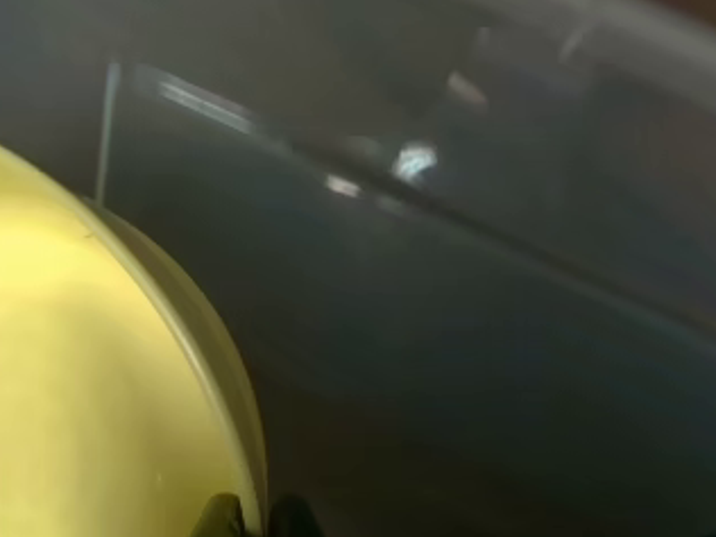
- How far from the camera would you say the surface at (583, 193) is? No need to be exact.
- Approximately 24 cm
- How far does the surface at (615, 356) lie from the point of view of this shot? No need to be exact.
- Approximately 23 cm
- Please report how much more distance separates the camera from the surface at (581, 529) than from the surface at (44, 506). No need to be exact.
- Approximately 8 cm
- Does the gap between the lens and the surface at (363, 431) exceed 11 cm?
- Yes
